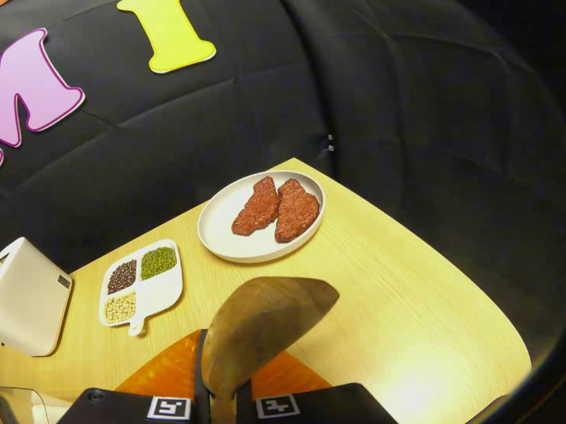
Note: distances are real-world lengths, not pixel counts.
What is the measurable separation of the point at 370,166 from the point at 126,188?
689mm

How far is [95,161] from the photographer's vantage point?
41.2 centimetres

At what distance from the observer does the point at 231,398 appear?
0.226ft

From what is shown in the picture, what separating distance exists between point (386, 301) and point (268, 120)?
559mm

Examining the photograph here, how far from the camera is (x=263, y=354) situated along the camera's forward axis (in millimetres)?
82

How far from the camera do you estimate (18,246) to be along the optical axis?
0.239m

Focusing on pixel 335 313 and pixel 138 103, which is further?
pixel 138 103

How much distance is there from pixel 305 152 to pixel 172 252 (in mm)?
536

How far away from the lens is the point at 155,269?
0.337 metres

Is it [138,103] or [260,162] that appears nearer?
[138,103]

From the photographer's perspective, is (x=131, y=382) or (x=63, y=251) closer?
(x=131, y=382)

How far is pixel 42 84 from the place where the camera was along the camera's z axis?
0.253 m

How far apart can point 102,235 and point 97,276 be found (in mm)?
174

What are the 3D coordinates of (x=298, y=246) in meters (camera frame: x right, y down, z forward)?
(0.022, 0.052, 0.330)

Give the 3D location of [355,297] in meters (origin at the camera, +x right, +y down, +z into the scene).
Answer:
(0.084, 0.103, 0.250)

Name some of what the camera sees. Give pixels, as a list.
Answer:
- wooden spoon (264, 317)

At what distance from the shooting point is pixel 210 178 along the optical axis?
60.0 centimetres

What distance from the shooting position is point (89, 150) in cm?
39.4
